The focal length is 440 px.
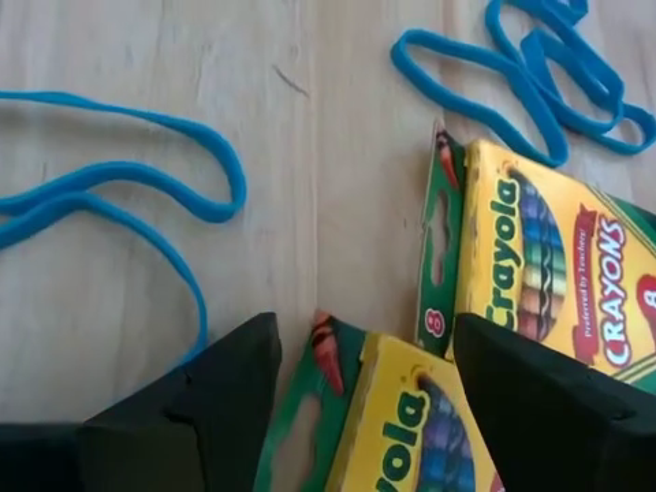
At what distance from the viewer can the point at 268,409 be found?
0.096m

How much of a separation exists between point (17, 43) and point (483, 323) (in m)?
0.124

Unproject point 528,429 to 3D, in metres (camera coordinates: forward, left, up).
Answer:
(0.075, -0.034, -0.031)

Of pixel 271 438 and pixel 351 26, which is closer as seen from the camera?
pixel 271 438

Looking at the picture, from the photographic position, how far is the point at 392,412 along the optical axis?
0.104 metres

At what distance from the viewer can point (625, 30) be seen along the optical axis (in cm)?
20.9

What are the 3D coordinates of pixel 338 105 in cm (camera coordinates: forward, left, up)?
(13.3, -0.3, 4.2)

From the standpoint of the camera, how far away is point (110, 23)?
0.111m

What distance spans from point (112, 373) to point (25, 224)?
36 mm

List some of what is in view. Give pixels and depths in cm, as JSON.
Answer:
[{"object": "adjacent box", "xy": [558, 272], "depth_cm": 13.7}, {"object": "crayon box", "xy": [395, 422], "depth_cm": 10.3}]

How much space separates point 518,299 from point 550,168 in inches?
1.97

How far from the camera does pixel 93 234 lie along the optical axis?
9.9 centimetres

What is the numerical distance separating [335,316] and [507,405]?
0.161 feet

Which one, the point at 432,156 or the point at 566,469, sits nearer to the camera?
the point at 566,469

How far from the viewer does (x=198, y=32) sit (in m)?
0.120

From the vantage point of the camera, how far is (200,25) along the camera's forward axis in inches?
4.77

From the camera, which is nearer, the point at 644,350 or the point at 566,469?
the point at 566,469

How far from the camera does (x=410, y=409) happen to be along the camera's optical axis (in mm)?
106
